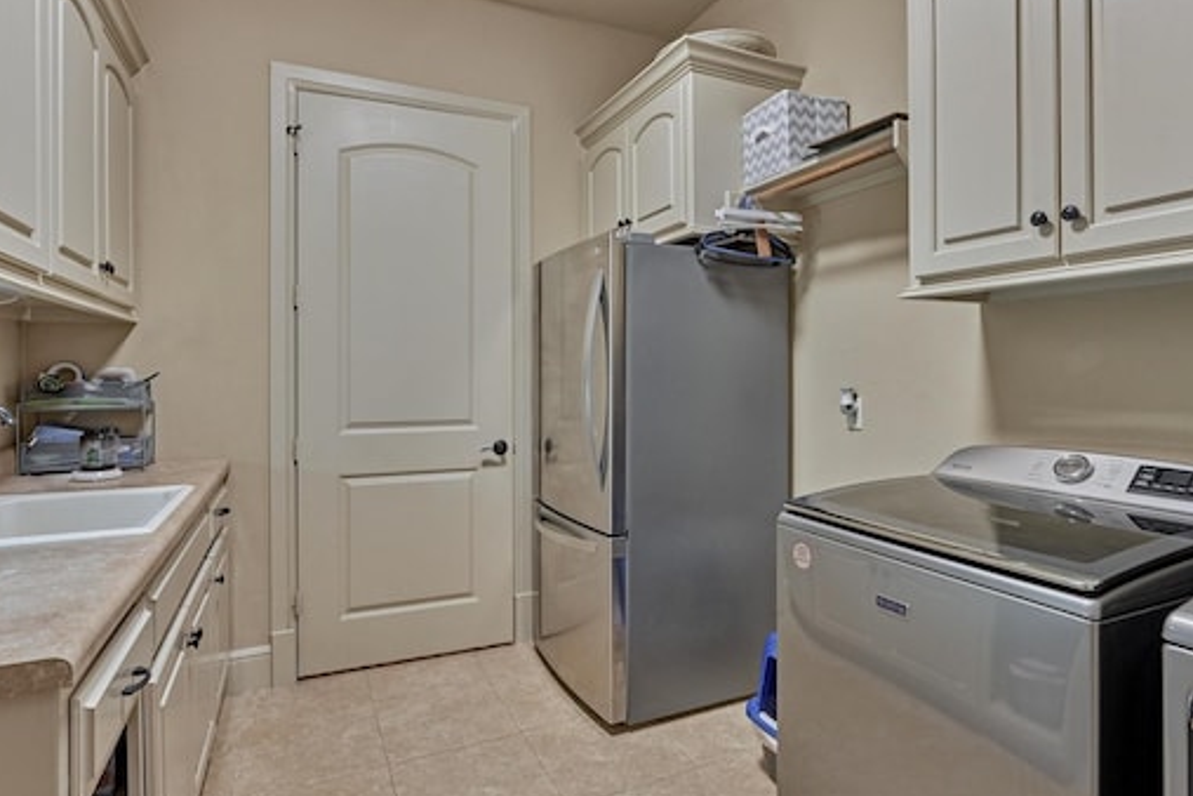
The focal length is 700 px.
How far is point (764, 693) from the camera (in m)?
2.193
